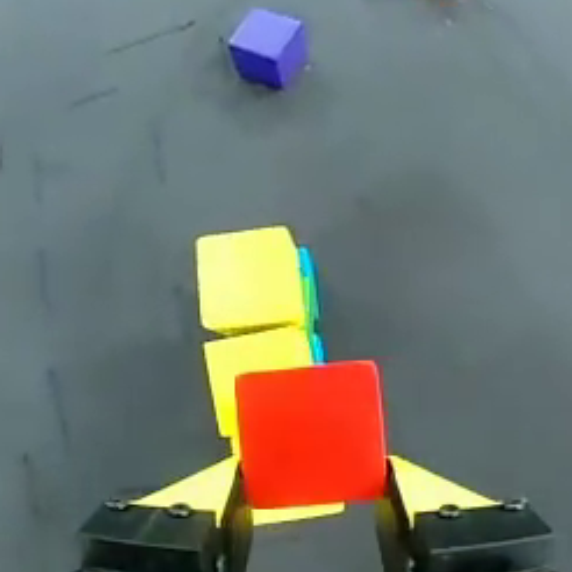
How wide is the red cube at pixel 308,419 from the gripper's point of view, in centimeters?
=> That'd be about 3.1 centimeters.
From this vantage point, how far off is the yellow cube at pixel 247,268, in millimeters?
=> Estimated at 153 millimeters.
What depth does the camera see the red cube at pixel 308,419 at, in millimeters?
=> Depth: 103 millimeters.
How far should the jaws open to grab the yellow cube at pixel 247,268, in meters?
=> My estimate is 0.033 meters.
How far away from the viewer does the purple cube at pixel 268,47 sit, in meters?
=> It's about 0.234 meters away.
